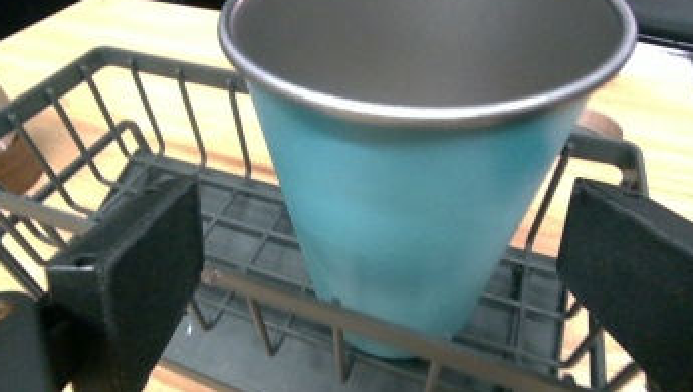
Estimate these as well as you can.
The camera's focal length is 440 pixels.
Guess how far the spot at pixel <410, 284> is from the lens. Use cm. I'd estimate 11.0cm.
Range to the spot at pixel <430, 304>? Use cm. About 12.0cm from the camera.
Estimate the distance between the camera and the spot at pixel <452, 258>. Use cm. Looks like 10.1cm.
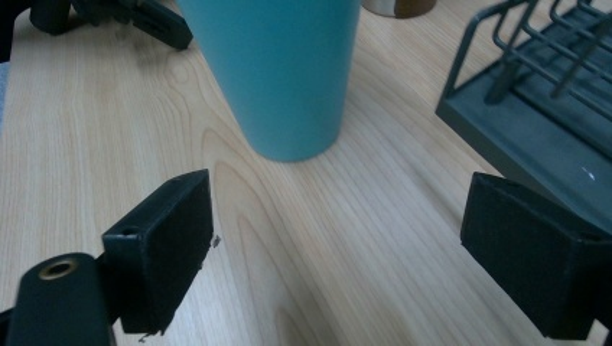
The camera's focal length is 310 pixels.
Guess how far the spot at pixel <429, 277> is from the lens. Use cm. I'd estimate 13.9cm.
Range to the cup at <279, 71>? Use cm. About 12.1cm from the camera.
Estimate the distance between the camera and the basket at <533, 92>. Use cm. Looks like 16.2cm.
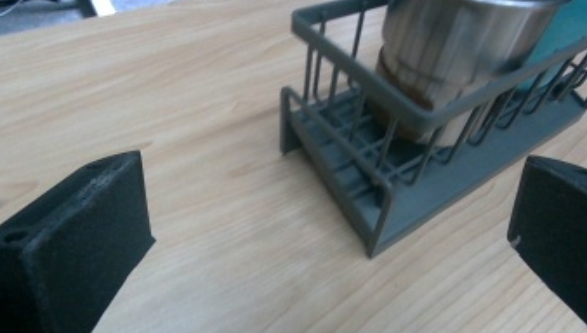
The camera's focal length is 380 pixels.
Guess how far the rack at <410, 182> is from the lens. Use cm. I'd estimate 20.9cm.
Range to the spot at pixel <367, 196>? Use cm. About 21.2cm from the camera.
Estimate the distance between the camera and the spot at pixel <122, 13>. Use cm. Looks like 37.7cm.
